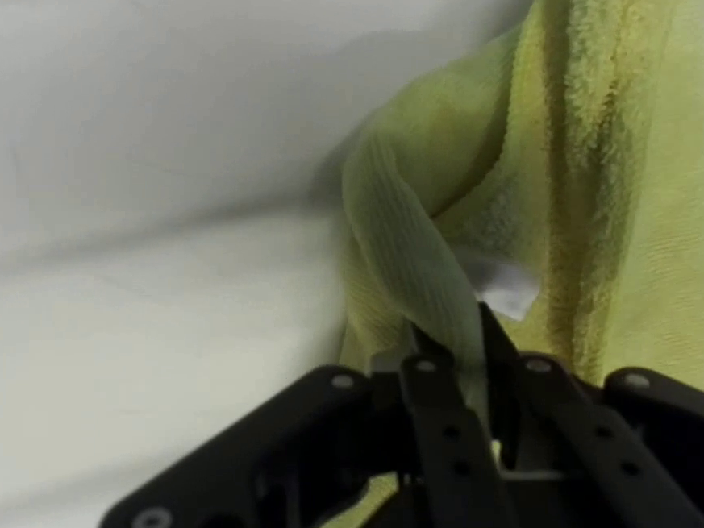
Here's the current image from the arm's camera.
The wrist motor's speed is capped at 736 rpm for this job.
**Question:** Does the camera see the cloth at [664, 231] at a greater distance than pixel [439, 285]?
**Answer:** Yes.

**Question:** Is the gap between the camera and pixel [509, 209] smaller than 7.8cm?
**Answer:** No.

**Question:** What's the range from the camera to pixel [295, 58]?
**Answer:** 19.2cm.

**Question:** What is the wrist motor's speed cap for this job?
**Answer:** 736 rpm

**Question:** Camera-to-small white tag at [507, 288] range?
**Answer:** 19.5cm.

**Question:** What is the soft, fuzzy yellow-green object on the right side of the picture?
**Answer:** A cloth or towel

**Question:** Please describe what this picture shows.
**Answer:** A black gripper is holding a fold of a yellow-green cloth with a small white tag, next to a plain white surface.

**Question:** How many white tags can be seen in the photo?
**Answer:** There is one white tag.

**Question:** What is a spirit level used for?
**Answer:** It is used to check whether a surface is perfectly horizontal or vertical.

